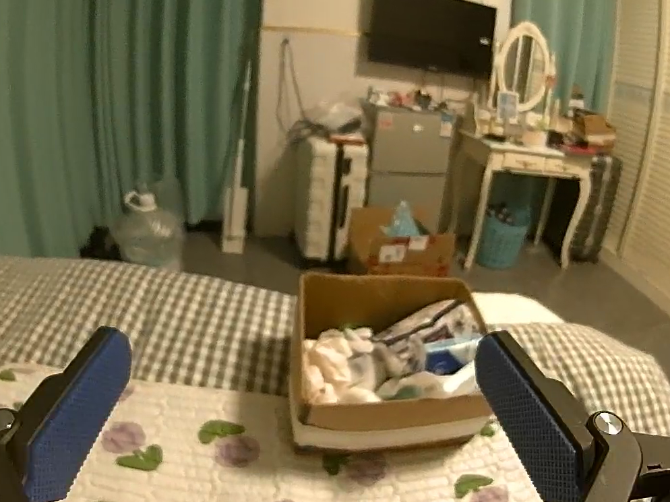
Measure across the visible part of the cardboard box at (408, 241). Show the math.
Physical span: about 47.2 cm
Edge pixels: (348, 239), (455, 243)
Span in pixels = sqrt((455 - 348)^2 + (243 - 239)^2) = 107 px
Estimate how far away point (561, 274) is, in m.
2.053
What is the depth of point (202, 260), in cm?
207.4
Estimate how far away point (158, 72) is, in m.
2.011
